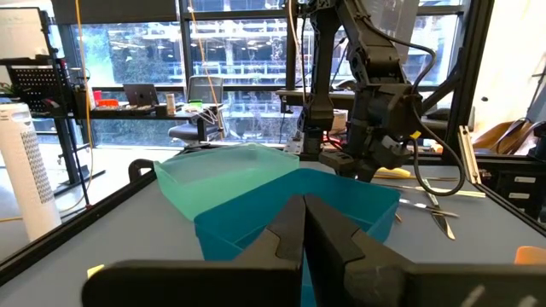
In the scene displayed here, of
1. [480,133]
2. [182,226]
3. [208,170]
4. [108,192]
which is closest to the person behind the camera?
[182,226]

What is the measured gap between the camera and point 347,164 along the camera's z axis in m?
0.456

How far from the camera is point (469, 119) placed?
684mm

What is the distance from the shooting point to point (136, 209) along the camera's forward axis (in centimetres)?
49.8

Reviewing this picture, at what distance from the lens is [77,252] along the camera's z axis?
37.6 cm

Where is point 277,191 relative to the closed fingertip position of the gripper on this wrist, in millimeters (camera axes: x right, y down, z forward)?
(-7, 40, 357)

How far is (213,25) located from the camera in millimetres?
3259

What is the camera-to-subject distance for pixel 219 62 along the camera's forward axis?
338.6cm

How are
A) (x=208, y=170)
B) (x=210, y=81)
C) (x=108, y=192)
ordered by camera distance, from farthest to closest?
1. (x=210, y=81)
2. (x=108, y=192)
3. (x=208, y=170)

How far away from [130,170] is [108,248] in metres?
0.306

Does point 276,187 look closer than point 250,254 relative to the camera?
No

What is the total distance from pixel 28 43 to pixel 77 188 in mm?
1692

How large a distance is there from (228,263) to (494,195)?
0.668 metres

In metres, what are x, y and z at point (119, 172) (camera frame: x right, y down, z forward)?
(-1.681, 0.176, 2.947)

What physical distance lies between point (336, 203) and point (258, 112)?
10.209 feet

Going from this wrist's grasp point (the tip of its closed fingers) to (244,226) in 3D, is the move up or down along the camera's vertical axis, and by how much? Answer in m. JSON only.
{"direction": "down", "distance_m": 0.085}

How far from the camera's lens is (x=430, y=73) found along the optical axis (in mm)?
3236

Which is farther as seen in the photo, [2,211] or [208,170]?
[2,211]

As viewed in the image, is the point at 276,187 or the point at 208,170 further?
the point at 208,170

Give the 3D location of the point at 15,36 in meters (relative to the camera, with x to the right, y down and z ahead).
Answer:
(-2.731, -1.263, 2.882)

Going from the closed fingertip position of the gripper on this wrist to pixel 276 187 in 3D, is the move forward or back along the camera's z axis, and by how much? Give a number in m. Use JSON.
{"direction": "forward", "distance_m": 0.355}

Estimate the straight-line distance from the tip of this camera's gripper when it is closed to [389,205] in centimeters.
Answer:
35.2

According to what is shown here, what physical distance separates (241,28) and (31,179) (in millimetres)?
2564

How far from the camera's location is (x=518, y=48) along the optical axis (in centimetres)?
279.8

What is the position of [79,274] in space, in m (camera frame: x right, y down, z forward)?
(-0.240, 0.145, 0.335)

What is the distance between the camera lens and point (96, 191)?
2.502 meters

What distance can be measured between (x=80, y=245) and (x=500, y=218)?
0.664 m
